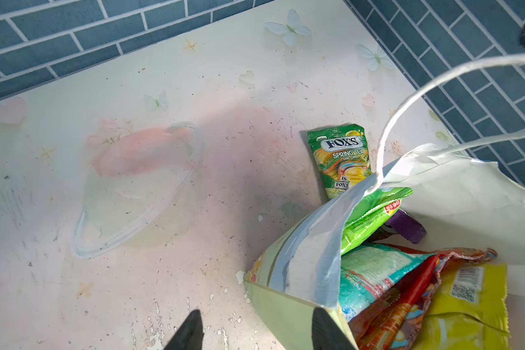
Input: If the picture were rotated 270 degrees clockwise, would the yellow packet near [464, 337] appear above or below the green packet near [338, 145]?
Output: Above.
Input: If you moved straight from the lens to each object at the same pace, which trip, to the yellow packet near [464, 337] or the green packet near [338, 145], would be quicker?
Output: The yellow packet.
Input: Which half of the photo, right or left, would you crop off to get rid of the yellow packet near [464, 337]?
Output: Right.
